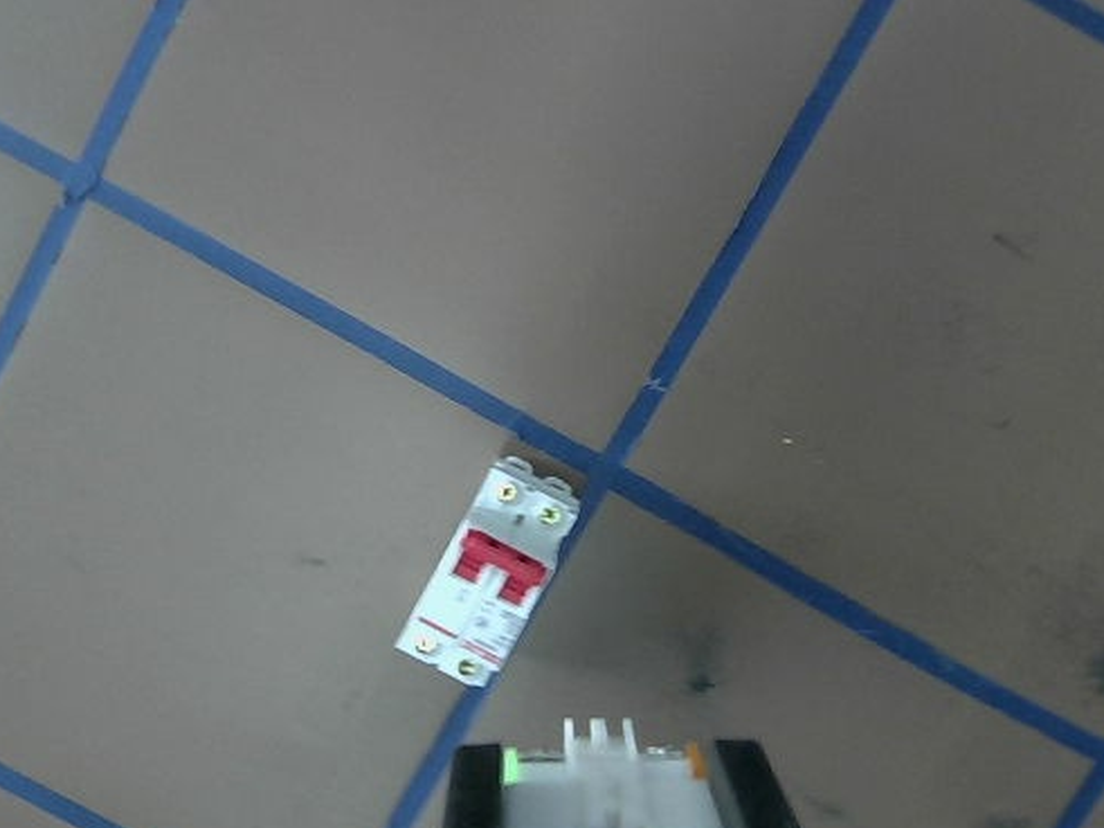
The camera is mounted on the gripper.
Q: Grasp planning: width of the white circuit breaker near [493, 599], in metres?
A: 0.036 metres
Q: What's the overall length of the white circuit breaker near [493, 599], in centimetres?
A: 8.1 centimetres
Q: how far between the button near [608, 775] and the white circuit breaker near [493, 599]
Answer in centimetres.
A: 21.4 centimetres
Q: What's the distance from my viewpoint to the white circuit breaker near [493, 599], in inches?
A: 14.2 inches
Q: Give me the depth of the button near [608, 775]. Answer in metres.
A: 0.148 metres
